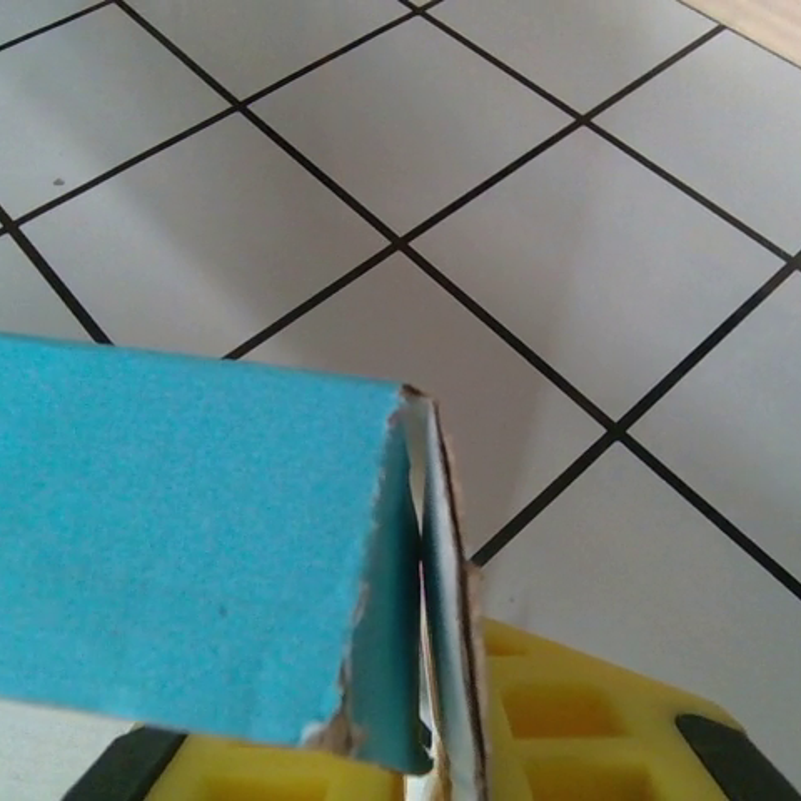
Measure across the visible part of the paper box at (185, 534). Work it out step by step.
True span ≈ 2.5 cm
Edge pixels: (160, 725), (208, 361)
Span in the image = √((208 - 160)² + (725 - 361)²) = 367 px
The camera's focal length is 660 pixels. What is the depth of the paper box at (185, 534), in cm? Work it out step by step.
Distance from the camera = focal length · true span / span in the image = 660 · 2.5 / 367 = 4.5 cm
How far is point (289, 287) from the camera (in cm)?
22.5
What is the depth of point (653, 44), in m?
0.292
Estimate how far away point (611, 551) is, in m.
0.183
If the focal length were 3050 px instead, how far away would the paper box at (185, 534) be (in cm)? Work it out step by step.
Distance from the camera = focal length · true span / span in the image = 3050 · 2.5 / 367 = 20.8 cm
